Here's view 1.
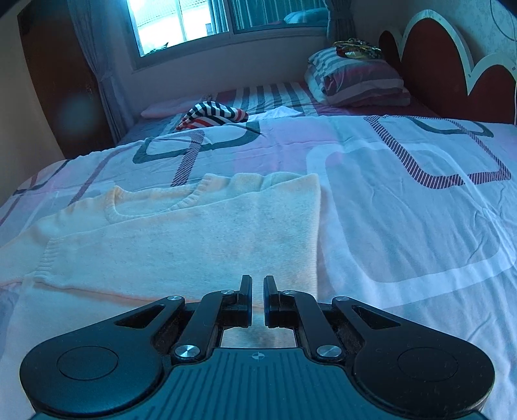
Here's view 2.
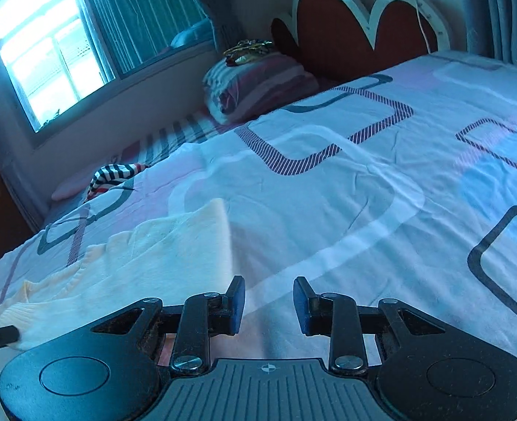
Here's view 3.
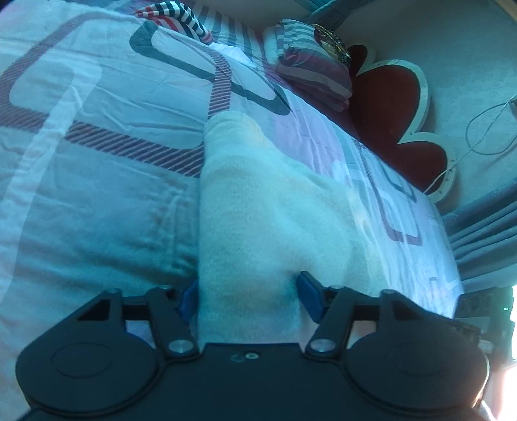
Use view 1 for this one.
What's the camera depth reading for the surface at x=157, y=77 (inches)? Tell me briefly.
62.2 inches, roughly.

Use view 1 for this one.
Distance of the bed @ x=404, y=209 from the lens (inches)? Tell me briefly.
Somewhere near 9.1 inches.

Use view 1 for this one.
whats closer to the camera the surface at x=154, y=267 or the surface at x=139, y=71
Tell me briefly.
The closer one is the surface at x=154, y=267.

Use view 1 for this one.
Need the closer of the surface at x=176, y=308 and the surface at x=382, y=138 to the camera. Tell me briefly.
The surface at x=176, y=308, it seems.

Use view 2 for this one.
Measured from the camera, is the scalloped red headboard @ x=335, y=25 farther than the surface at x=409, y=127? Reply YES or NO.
YES.

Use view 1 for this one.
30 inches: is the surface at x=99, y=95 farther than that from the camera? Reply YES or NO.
YES.

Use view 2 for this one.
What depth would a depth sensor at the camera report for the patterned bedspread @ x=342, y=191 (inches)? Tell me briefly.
Around 10.6 inches.

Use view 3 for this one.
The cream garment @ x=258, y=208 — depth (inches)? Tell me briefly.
About 5.9 inches.

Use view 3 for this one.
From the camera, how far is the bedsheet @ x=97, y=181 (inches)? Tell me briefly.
Estimated at 5.4 inches.

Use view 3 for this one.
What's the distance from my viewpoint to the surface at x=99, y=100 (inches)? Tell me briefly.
Roughly 6.2 inches.

